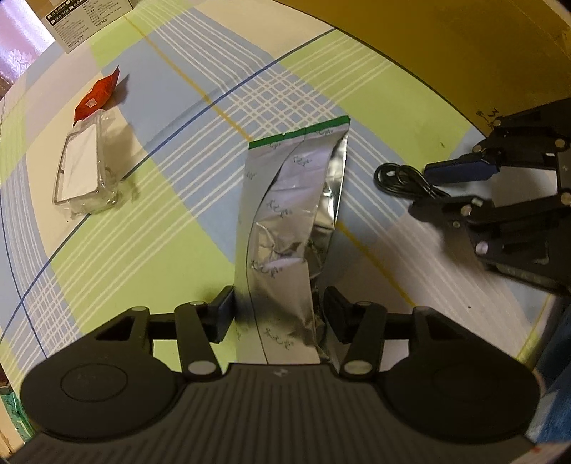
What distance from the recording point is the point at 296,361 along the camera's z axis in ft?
0.337

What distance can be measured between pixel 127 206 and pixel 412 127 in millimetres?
240

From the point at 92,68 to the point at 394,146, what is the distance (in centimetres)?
36.4

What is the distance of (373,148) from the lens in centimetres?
18.9

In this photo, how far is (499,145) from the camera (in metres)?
0.123

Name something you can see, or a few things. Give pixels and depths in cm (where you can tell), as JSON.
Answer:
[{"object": "cable", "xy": [403, 178]}, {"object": "tall cardboard box", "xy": [464, 46], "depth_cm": 13.4}, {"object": "red packet", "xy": [97, 96], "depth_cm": 19.0}, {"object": "crumpled silver foil bag", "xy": [281, 213], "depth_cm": 12.0}, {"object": "clear plastic case", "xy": [80, 167]}]

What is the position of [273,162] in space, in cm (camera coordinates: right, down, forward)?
(-0.4, -3.5, 14.0)

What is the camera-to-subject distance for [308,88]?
0.205 m

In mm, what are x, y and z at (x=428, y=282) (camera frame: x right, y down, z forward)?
(102, 37, 163)

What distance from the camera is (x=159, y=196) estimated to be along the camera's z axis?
7.45 inches

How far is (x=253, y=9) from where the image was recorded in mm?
237

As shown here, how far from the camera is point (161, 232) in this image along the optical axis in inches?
7.20

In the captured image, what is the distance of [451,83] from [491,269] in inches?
6.38

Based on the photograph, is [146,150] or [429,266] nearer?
[429,266]

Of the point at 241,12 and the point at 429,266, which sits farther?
the point at 241,12

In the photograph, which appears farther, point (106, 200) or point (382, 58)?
point (382, 58)

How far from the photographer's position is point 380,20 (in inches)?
6.90

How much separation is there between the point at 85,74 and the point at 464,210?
418mm
